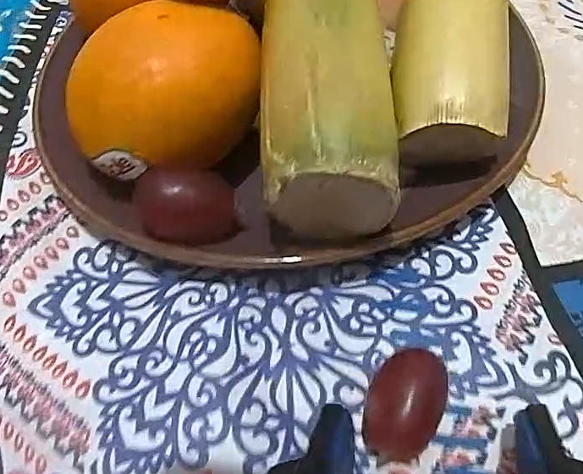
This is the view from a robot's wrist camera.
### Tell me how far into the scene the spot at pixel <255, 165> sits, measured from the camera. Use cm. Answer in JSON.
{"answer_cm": 16.6}

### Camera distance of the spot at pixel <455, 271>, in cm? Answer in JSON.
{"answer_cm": 14.5}

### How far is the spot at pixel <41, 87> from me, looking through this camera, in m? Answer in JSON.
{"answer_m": 0.177}

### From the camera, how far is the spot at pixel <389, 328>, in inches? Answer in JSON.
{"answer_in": 5.3}

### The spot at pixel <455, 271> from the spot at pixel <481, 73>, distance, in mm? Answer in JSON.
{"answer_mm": 59}

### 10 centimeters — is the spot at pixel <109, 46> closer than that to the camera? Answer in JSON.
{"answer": false}

